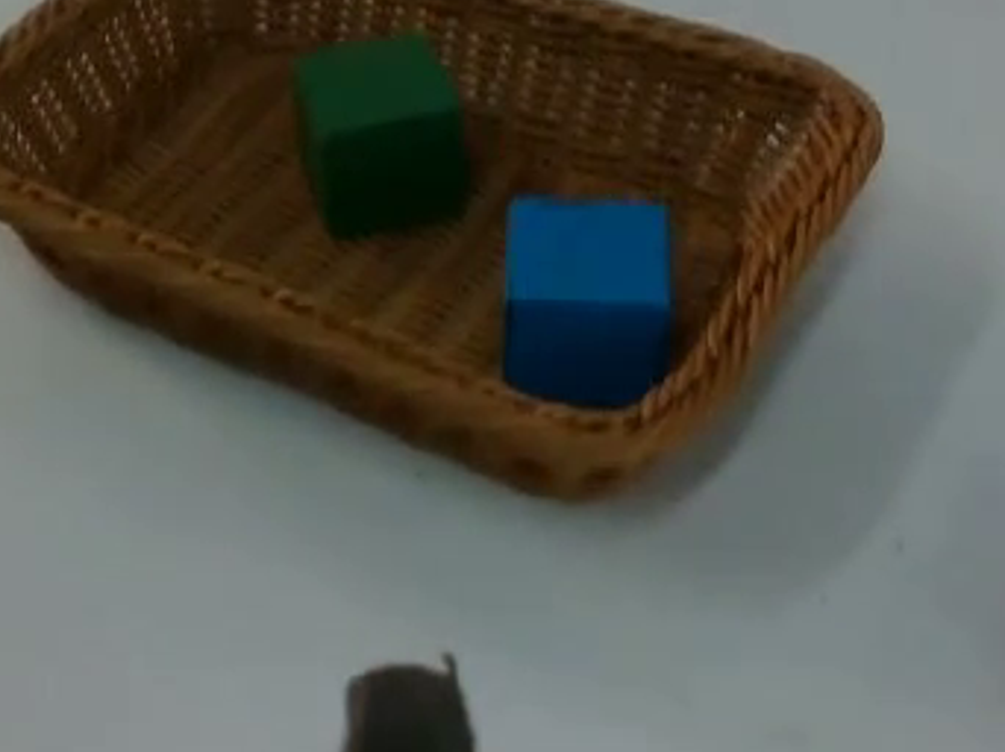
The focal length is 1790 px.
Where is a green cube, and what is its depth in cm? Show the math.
Location: (377, 104)
Edges: (368, 43), (397, 229)
Apparent size = √((397 − 368)² + (229 − 43)²) = 188 px
Real size ≈ 6.7 cm
Distance = focal length × real size ÷ apparent size = 1790 × 6.7 ÷ 188 = 63.8 cm
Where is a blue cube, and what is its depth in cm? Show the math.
Location: (586, 265)
Edges: (508, 300), (672, 306)
Apparent size = √((672 − 508)² + (306 − 300)²) = 164 px
Real size ≈ 4.8 cm
Distance = focal length × real size ÷ apparent size = 1790 × 4.8 ÷ 164 = 52.4 cm
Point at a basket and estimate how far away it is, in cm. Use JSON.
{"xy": [124, 127], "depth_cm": 69.0}
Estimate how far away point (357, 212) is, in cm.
63.5
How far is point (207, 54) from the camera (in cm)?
72.0
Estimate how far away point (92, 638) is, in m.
0.542
